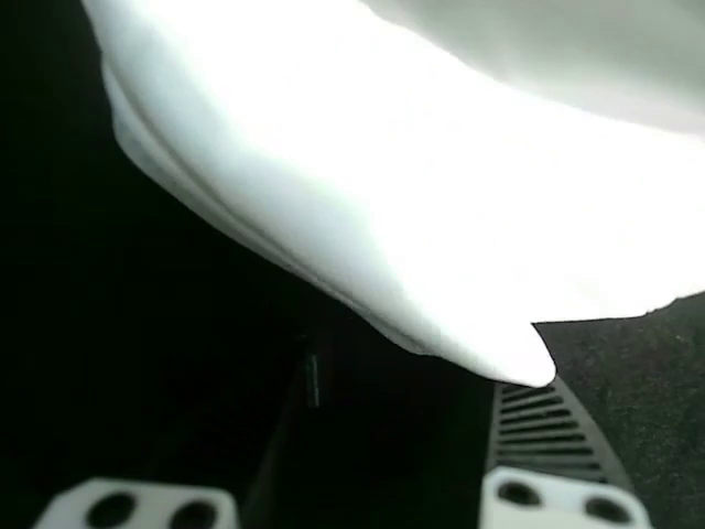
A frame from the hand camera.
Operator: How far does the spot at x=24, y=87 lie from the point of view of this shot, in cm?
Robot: 11.5 centimeters.
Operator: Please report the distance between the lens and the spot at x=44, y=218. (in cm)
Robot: 12.9 centimeters.
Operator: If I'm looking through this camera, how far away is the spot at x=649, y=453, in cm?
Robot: 15.6 centimeters.
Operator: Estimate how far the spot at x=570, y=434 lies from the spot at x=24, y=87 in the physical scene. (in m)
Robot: 0.136 meters.
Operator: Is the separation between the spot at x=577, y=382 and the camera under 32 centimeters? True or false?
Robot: True.
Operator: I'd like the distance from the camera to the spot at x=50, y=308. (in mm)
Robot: 142 millimeters.
